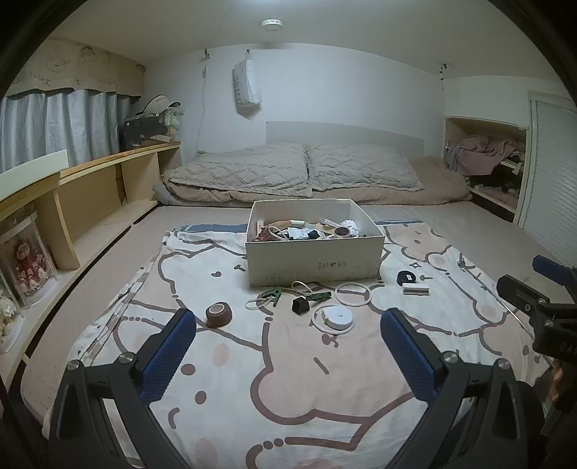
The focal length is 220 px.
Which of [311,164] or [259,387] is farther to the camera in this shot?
[311,164]

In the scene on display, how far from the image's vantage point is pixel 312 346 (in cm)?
33.2

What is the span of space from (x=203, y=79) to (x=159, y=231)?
1025mm

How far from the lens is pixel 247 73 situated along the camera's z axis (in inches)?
37.57

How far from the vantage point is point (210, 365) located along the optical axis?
286 millimetres

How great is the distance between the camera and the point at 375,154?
3.700 ft

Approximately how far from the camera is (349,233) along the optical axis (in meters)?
0.54

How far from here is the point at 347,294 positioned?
1.478 feet

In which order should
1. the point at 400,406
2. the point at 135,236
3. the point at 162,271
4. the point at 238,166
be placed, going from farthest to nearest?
1. the point at 238,166
2. the point at 135,236
3. the point at 162,271
4. the point at 400,406

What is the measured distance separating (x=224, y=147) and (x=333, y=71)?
2.806 ft

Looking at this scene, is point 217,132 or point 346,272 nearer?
point 346,272

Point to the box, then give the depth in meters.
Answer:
[314, 260], 0.463 meters

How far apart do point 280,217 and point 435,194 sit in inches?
39.17

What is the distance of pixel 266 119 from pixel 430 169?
115.0cm

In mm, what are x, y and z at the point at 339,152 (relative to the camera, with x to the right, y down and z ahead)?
(291, -517, 1109)

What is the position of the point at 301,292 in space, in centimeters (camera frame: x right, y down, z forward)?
(3.2, 9.6, 45.8)

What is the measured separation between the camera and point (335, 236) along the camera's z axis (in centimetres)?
54.5

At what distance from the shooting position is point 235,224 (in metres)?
0.80
